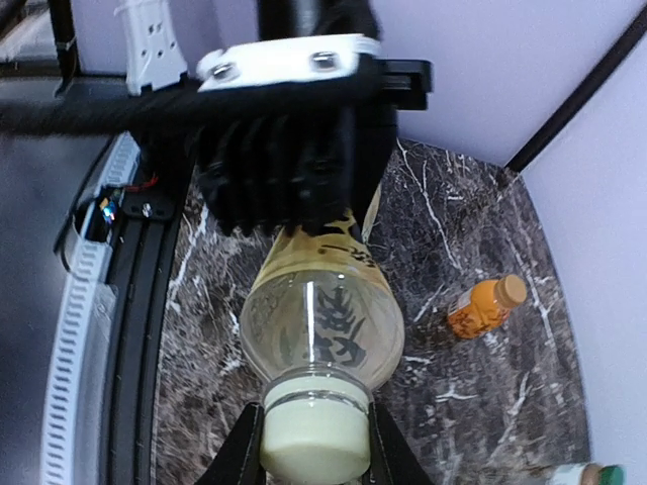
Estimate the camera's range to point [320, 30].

Point [320, 30] sits about 0.121 m away.

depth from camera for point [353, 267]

I'd estimate 0.115 m.

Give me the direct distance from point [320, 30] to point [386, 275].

About 0.388 m, straight-line.

